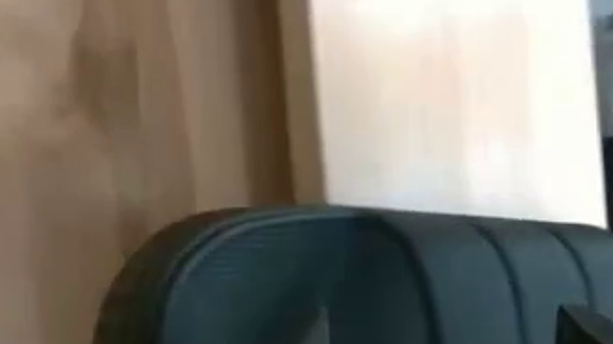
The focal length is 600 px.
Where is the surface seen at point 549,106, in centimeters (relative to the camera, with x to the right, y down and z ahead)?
(11.1, -3.0, 26.6)

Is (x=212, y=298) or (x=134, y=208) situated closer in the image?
(x=212, y=298)

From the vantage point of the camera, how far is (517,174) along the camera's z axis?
0.788 feet

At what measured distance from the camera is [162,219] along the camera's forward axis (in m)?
0.180

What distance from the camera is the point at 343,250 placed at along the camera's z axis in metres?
0.132

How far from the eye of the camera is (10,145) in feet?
0.515

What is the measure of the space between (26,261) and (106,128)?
1.58 inches

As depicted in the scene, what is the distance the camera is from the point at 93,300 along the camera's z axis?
16.4 centimetres

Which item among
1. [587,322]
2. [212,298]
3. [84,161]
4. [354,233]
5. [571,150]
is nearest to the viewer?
[587,322]

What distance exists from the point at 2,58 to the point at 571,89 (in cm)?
23.7

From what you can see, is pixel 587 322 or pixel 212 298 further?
pixel 212 298

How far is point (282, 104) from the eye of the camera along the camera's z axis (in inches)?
7.94

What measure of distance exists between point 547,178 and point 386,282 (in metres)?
0.153

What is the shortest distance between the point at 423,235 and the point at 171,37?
0.098 meters

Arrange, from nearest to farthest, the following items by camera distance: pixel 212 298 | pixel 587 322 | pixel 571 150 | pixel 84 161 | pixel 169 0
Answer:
pixel 587 322
pixel 212 298
pixel 84 161
pixel 169 0
pixel 571 150

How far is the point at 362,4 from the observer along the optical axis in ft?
0.616

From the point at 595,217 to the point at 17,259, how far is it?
254 mm

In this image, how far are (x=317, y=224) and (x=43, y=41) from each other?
8.7 centimetres

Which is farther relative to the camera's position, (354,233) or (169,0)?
(169,0)

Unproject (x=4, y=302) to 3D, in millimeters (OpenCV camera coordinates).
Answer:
(-70, 31, 151)

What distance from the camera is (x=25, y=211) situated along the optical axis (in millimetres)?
157

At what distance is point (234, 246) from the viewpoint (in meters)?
0.120

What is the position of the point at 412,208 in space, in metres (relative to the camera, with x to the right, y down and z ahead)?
(0.034, 0.012, 0.192)
